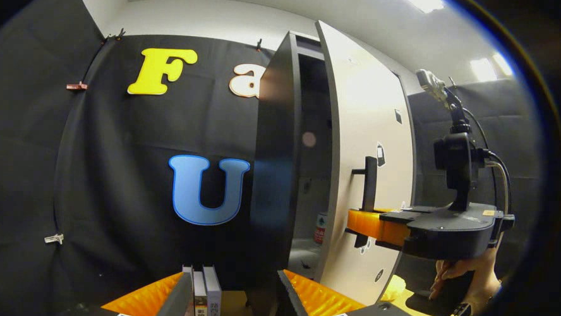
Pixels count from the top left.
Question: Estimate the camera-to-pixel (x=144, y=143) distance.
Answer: 629mm

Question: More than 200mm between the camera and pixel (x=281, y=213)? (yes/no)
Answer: Yes

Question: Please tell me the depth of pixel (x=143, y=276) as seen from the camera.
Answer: 541mm

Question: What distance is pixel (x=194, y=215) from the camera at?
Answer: 674mm

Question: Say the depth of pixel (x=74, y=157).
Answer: 471mm

